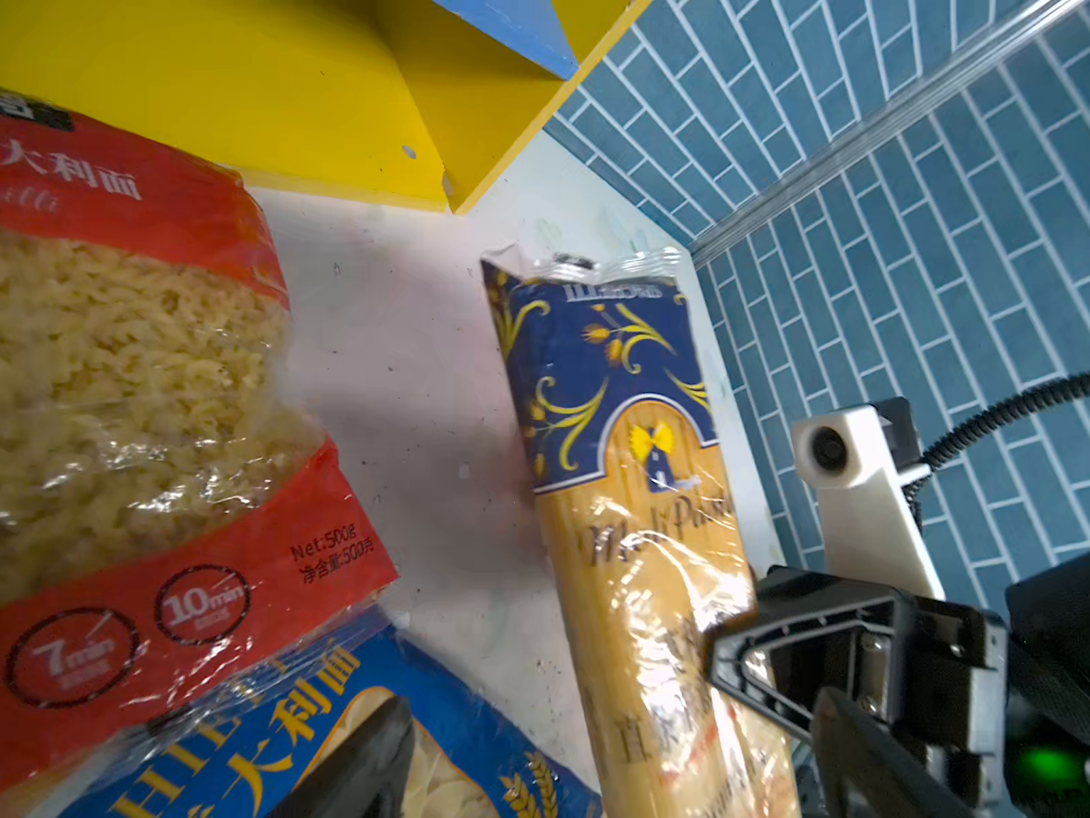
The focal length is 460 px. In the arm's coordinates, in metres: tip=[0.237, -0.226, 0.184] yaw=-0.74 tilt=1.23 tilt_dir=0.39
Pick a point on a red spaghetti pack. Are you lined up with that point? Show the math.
Red spaghetti pack: at (175, 538)
Spot straight below the gripper: (275, 738)
Offset right in the image ≈ -0.064 m
Offset up in the image ≈ 0.047 m
Image right, in the arm's axes = (cos(yaw), sin(yaw)) = (cos(-0.74), sin(-0.74)) = (0.738, -0.674)
Image up, in the arm's axes = (-sin(yaw), cos(yaw)) = (0.674, 0.738)
Move = offset right × image right + offset up × image up = -0.064 × (0.738, -0.674) + 0.047 × (0.674, 0.738) = (-0.016, 0.078) m
New position = tip + move = (0.237, -0.226) + (-0.016, 0.078) = (0.221, -0.148) m
Distance to move = √((-0.016)² + 0.078²) = 0.080 m
Lined up (within 0.02 m)? 0.080 ≥ 0.02, so no
